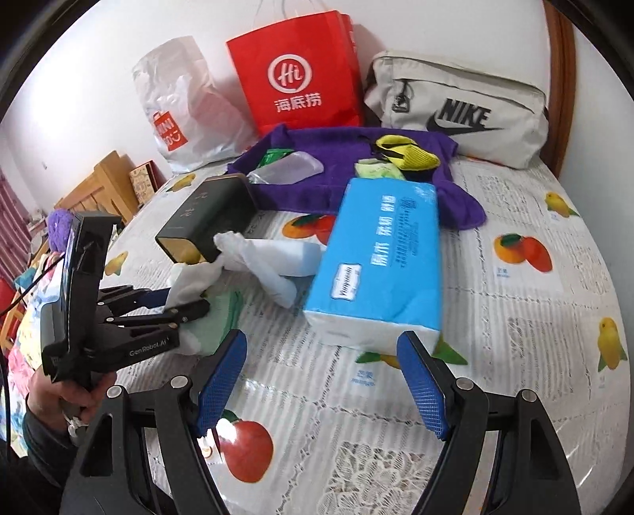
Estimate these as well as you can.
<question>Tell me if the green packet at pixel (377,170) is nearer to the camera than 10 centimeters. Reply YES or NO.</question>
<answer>NO</answer>
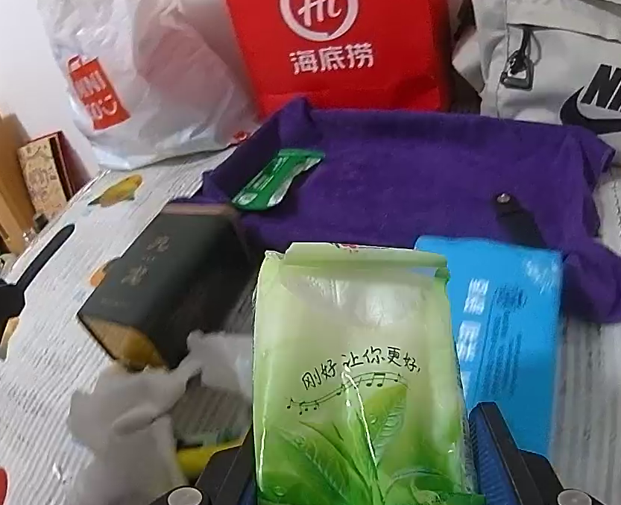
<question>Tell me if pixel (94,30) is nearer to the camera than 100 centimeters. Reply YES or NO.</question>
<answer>YES</answer>
